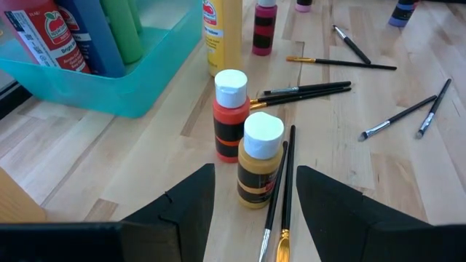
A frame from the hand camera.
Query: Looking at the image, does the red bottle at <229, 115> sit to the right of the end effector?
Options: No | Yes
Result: No
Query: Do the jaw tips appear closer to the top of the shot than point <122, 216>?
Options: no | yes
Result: yes
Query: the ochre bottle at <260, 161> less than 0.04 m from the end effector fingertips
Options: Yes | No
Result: No
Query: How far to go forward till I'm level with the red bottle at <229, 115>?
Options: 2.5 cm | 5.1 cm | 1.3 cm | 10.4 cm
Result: 10.4 cm
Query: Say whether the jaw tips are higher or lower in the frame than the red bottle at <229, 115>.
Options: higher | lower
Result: lower
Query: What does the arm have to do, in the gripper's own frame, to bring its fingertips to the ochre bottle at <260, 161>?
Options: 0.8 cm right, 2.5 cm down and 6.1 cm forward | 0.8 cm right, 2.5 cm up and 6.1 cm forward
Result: 0.8 cm right, 2.5 cm down and 6.1 cm forward
